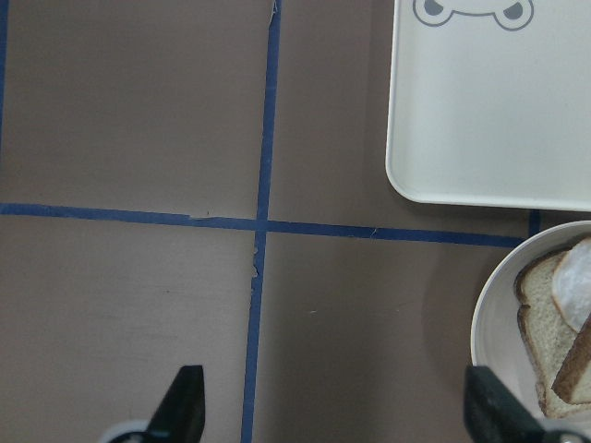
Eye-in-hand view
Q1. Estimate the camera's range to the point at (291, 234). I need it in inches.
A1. 14.9in from the camera.

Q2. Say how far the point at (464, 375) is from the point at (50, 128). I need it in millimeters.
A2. 428mm or so.

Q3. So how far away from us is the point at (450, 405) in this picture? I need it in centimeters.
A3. Roughly 38.1cm from the viewpoint.

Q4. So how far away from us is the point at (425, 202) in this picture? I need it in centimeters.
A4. 36.4cm, roughly.

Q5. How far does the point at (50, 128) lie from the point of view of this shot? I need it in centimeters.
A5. Somewhere near 37.9cm.

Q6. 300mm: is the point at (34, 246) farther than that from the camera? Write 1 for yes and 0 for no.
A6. 1

